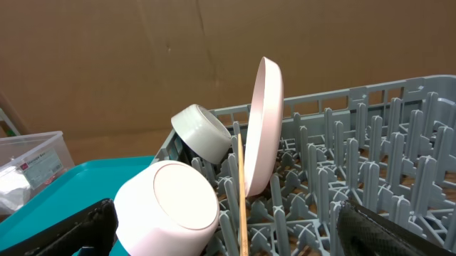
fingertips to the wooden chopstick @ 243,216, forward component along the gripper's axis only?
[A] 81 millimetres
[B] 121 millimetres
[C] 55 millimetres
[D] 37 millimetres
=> B
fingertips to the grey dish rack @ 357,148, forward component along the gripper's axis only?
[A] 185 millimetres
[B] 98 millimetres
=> A
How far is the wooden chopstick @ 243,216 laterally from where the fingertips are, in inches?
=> 0.7 inches right.
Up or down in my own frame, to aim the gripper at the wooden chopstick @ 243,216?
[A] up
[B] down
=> B
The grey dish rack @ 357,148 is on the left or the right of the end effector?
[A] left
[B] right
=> B
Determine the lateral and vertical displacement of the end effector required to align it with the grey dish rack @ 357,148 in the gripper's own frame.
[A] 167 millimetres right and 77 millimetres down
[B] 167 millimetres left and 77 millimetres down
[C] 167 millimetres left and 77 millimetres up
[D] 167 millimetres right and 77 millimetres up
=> A
